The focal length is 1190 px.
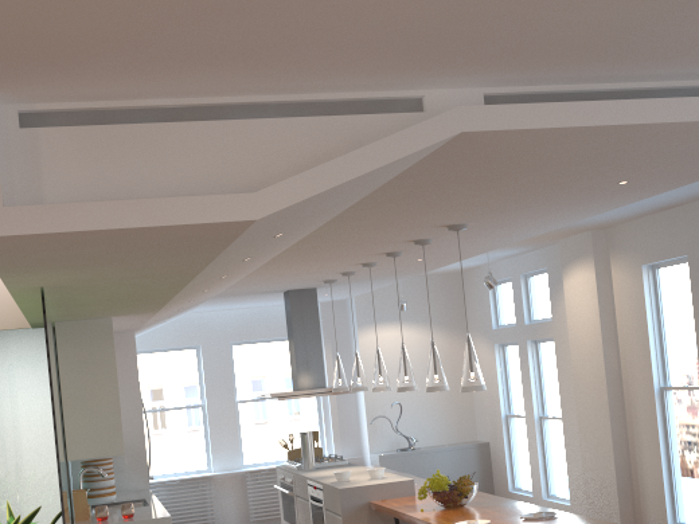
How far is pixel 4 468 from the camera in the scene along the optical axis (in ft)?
29.2

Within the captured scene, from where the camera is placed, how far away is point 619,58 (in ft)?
13.3

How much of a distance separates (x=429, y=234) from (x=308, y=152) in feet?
11.1

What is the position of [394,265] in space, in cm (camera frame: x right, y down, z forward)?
(36, 3, 961)

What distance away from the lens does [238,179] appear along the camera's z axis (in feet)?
13.3

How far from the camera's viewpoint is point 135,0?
3.00 m

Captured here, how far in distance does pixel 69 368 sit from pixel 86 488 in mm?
2017

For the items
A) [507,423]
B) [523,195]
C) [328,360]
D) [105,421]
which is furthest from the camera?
[328,360]

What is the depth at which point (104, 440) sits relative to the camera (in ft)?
27.7

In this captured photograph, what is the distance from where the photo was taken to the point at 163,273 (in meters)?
5.53

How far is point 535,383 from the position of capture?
12.1 metres

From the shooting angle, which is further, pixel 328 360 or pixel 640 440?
pixel 328 360

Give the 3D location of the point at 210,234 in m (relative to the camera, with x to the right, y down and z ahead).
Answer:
(-0.49, -0.09, 4.21)

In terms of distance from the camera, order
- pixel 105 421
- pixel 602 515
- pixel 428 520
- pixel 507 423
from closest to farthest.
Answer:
pixel 428 520
pixel 105 421
pixel 602 515
pixel 507 423

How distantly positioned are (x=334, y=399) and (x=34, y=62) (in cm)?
1071

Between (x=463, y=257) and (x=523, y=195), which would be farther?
(x=463, y=257)

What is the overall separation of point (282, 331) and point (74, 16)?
36.0 ft

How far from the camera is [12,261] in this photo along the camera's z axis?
4468 mm

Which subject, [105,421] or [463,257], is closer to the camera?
[105,421]

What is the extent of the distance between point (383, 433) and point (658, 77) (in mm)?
9567

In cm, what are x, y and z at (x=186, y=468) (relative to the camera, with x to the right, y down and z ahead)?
(-187, 237, 1365)

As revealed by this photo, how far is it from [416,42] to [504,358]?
9.68 metres

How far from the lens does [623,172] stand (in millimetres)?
5497
